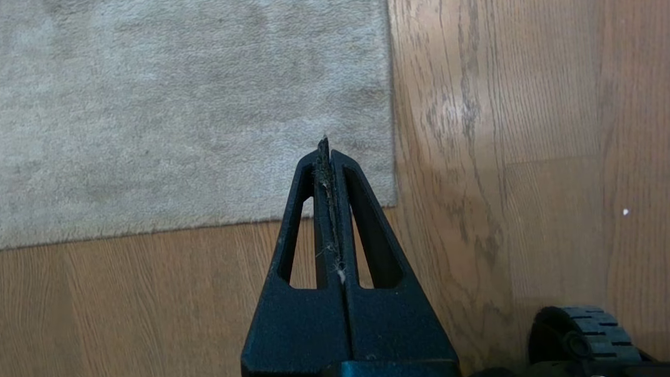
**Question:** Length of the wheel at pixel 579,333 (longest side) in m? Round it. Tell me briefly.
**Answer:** close to 0.12 meters

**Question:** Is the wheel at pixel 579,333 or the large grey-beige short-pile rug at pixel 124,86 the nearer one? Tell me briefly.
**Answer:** Closer: the wheel

